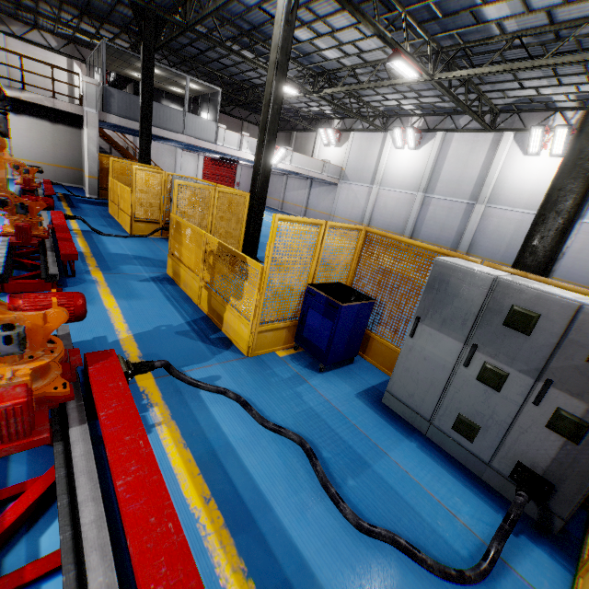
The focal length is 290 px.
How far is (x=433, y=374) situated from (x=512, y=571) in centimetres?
179

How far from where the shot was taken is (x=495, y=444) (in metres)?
3.20

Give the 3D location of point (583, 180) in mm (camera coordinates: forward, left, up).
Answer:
(3697, -3634, 1427)

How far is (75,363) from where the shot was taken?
2.89 m

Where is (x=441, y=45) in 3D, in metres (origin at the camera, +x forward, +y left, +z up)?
(11.98, -5.97, 10.12)

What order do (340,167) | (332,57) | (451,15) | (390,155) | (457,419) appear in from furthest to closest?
(340,167), (390,155), (332,57), (451,15), (457,419)

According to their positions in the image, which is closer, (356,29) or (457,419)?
(457,419)

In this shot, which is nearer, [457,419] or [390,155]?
[457,419]

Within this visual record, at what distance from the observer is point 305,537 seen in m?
2.41

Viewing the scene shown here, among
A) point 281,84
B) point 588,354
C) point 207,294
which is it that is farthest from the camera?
point 281,84

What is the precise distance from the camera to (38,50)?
20.3m

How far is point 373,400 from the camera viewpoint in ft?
14.1

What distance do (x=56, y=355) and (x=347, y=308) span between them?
3.41 meters

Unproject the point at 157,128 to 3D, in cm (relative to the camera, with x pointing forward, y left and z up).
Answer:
(1639, 761, 925)

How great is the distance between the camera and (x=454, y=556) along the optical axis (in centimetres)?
251

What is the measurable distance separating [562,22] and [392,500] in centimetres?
1449

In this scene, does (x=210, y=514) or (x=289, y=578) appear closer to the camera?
(x=289, y=578)

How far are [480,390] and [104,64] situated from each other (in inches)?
776

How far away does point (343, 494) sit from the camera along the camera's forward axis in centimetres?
283

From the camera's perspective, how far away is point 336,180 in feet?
85.4

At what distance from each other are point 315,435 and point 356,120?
1058 inches

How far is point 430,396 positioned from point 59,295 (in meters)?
4.23

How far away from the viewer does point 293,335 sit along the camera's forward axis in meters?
5.16
